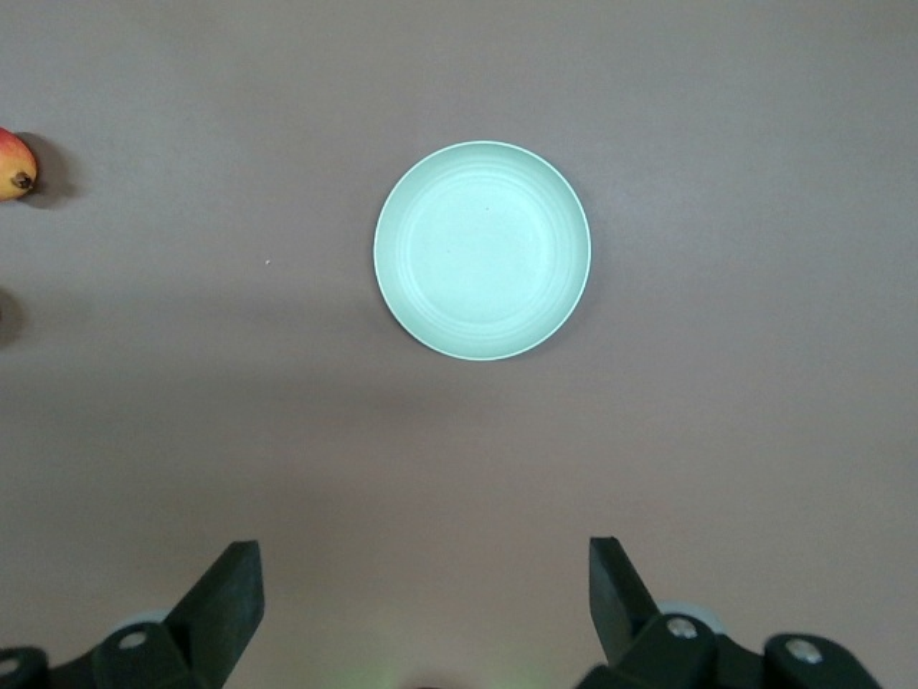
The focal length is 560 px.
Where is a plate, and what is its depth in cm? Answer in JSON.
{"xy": [482, 230], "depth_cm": 59.2}
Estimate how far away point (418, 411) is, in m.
0.632
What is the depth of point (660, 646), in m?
0.099
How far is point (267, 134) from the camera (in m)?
0.592
